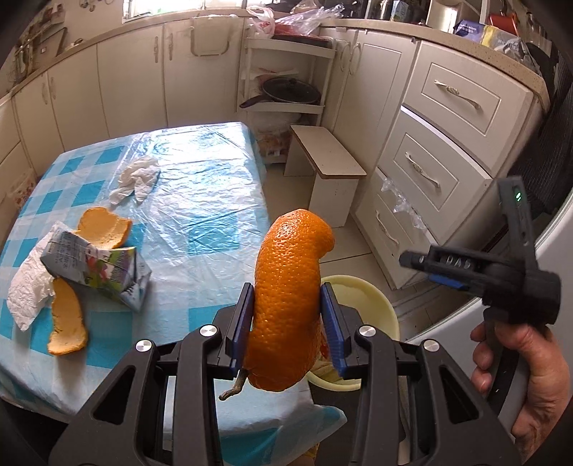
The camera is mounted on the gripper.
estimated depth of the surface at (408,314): 64.5cm
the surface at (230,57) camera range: 75.9cm
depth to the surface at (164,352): 6.8cm
